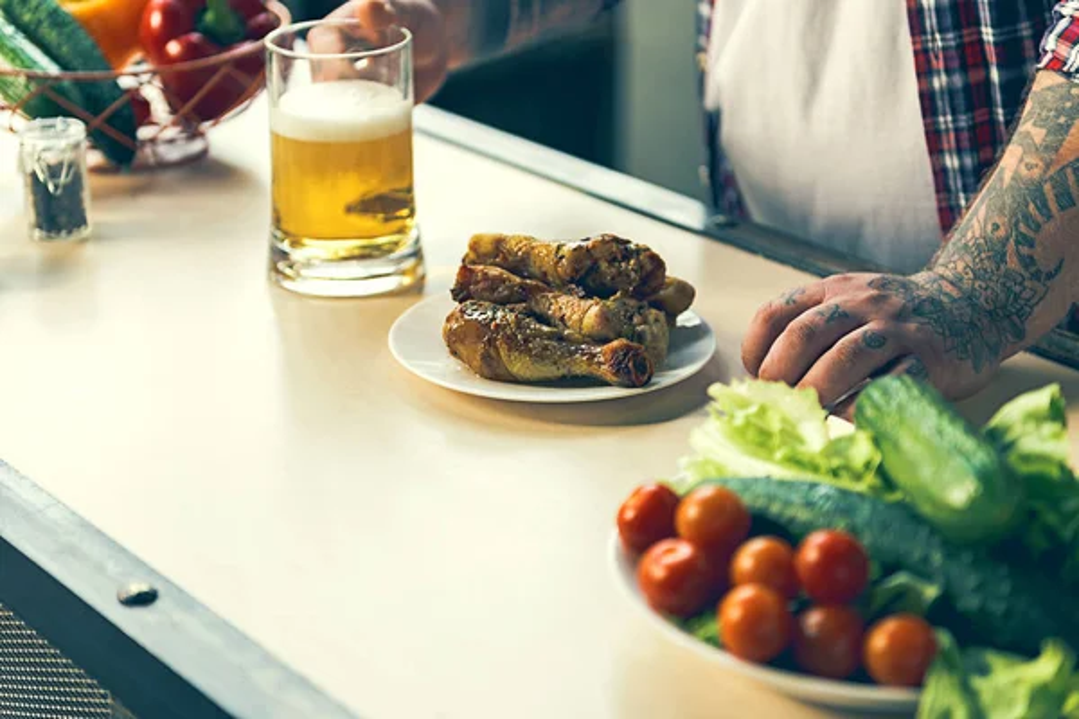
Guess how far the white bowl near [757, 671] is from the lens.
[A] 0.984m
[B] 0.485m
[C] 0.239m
[A] 0.984m

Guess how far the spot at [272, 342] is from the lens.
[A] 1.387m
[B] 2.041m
[A] 1.387m

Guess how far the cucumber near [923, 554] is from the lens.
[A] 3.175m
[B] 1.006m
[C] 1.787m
[B] 1.006m

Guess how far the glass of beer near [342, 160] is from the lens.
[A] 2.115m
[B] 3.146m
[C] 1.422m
[C] 1.422m

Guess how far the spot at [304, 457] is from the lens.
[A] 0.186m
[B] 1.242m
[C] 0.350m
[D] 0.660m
[B] 1.242m

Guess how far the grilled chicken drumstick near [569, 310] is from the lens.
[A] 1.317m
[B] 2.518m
[A] 1.317m

